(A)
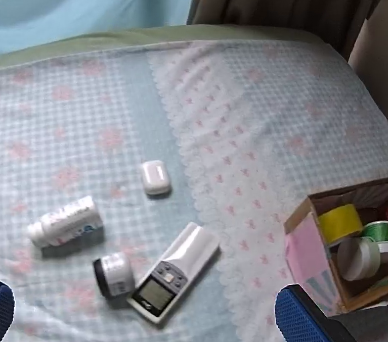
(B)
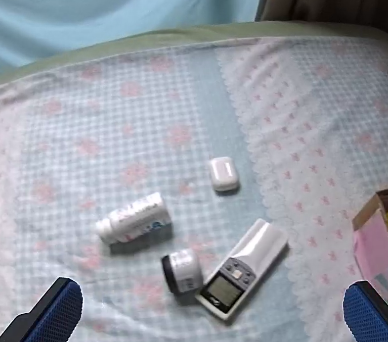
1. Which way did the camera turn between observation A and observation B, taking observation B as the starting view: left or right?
Right.
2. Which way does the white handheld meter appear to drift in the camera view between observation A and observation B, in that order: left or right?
Right.
